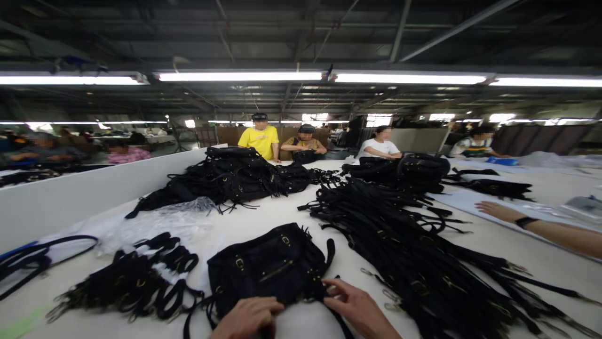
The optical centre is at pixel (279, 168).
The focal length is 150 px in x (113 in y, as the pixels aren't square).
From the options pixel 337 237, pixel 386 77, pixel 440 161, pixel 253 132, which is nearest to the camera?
pixel 337 237

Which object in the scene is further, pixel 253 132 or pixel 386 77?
pixel 253 132

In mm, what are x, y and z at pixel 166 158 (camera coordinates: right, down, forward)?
(-771, -93, 1027)

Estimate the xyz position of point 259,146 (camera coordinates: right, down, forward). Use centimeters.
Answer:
(-24.3, -35.7, 183.2)

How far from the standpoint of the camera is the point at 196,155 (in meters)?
1.18

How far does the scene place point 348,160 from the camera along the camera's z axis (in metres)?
1.74

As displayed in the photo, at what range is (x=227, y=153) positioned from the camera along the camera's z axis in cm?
101.1

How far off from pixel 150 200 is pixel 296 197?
0.81 metres

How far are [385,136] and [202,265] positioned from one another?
2440mm

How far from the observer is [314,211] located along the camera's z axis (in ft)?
2.47

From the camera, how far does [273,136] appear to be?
5.863ft

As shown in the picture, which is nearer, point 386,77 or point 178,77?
point 178,77

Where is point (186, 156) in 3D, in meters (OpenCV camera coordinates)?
(-0.700, -0.128, 1.138)

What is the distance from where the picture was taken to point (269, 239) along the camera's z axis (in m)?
0.52

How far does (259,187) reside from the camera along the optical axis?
3.019 feet

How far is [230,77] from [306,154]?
1.09m

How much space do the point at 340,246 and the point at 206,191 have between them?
2.413ft

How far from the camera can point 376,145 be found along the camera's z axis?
78.00 inches

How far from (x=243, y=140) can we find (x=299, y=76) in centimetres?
105.4

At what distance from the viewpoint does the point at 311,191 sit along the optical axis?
3.352 feet

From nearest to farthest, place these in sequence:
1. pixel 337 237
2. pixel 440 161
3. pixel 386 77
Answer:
1. pixel 337 237
2. pixel 440 161
3. pixel 386 77

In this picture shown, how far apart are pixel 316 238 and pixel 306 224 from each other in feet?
0.32

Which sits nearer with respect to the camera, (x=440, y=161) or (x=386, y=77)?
(x=440, y=161)
